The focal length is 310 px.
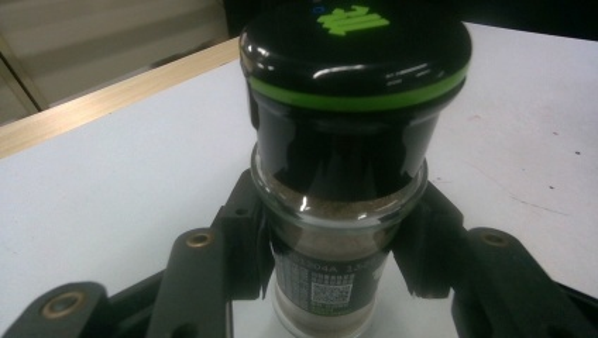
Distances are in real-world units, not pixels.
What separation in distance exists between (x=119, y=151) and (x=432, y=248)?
0.712 feet

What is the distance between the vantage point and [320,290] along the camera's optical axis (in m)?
0.075

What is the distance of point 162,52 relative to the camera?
1.399 m

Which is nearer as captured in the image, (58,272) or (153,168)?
(58,272)

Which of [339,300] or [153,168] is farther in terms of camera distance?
[153,168]

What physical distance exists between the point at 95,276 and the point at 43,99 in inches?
53.24

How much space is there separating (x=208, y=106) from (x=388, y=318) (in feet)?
0.685

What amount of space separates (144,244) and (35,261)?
0.053m

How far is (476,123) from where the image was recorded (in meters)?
0.229

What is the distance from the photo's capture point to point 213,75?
0.987 feet

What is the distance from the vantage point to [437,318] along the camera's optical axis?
0.126m

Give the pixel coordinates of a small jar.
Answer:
[339,211]

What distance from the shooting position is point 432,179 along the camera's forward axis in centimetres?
18.6

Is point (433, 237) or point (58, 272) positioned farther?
point (58, 272)

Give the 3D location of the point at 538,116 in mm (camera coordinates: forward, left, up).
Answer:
(234, -184, 41)

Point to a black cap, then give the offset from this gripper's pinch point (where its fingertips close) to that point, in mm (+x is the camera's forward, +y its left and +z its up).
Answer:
(357, 45), offset (-70, 1, 25)

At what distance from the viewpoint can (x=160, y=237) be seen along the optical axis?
0.161m

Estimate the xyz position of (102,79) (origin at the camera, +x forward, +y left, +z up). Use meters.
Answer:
(1.259, 0.816, 0.373)

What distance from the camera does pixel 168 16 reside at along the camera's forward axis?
134.7 cm
